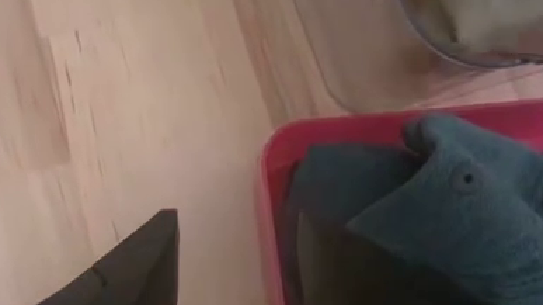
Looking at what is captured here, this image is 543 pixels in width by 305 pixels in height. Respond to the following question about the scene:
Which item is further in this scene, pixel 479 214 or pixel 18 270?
pixel 18 270

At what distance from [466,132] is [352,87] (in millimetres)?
115

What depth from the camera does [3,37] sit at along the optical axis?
23.5 centimetres

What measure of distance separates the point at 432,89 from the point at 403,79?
1.8 centimetres

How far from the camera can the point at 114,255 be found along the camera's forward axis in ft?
0.251

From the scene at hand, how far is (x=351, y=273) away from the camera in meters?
0.080

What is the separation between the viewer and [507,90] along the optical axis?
28.7 centimetres

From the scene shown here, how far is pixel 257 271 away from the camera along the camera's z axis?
0.240 meters

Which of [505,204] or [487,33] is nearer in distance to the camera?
[505,204]

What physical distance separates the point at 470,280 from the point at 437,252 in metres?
0.011

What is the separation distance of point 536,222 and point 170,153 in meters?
0.164

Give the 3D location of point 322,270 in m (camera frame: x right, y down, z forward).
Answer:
(0.009, 0.023, 0.092)

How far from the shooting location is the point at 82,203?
22.8 centimetres

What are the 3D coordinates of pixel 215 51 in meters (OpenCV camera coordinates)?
(-0.033, -0.058, 0.257)

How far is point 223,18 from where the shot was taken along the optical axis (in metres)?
0.262

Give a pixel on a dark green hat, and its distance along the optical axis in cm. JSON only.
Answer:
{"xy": [456, 219], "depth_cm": 14.2}

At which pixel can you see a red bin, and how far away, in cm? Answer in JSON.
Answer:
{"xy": [277, 177], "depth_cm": 20.2}

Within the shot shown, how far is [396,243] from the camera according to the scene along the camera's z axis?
0.486ft

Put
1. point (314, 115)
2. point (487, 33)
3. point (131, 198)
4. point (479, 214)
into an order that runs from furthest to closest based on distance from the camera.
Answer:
point (314, 115), point (131, 198), point (487, 33), point (479, 214)
